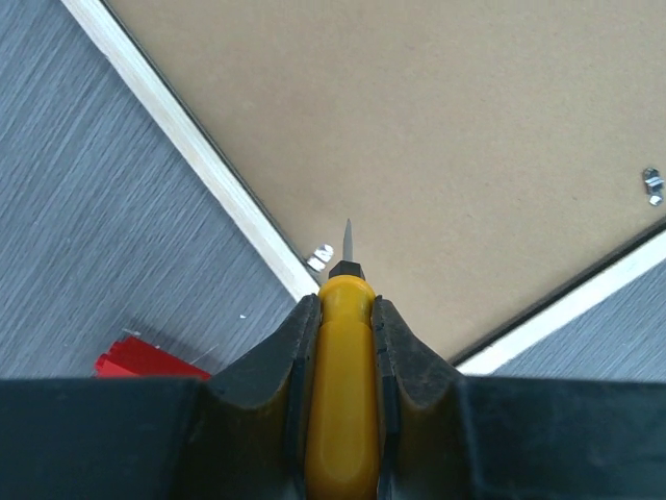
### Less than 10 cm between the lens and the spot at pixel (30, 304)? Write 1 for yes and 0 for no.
0

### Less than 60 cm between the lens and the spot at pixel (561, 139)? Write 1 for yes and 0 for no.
1

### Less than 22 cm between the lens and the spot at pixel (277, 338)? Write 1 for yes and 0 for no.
1

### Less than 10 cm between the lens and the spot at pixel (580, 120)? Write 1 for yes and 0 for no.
0

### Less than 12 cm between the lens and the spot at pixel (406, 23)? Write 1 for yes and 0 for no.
0

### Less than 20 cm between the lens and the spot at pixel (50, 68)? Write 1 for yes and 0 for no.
0

